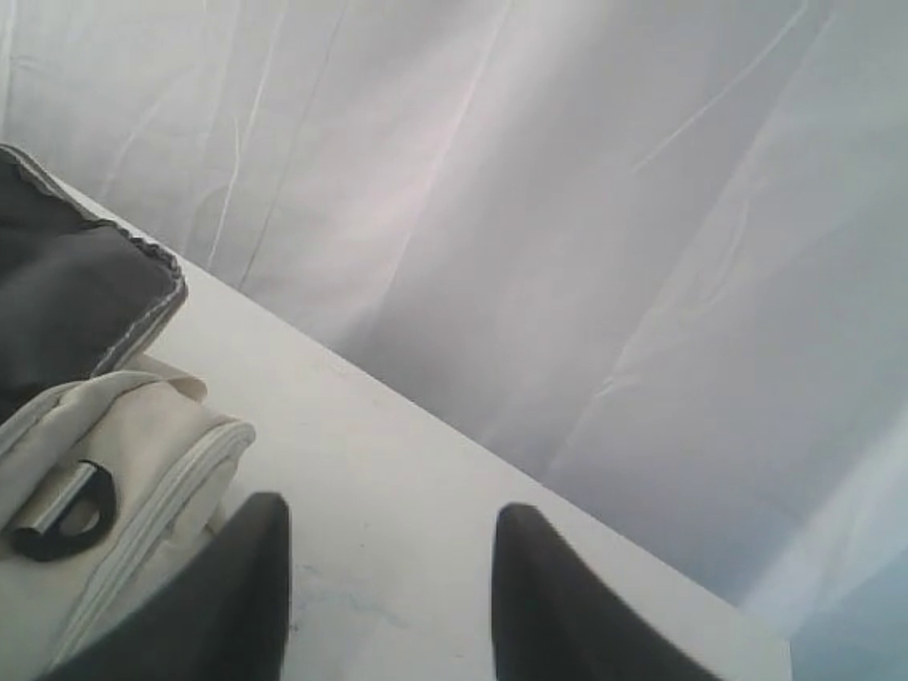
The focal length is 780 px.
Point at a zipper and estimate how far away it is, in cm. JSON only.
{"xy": [211, 450], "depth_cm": 38.9}
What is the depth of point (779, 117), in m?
0.649
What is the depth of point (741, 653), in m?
0.675
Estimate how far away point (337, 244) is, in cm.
84.1
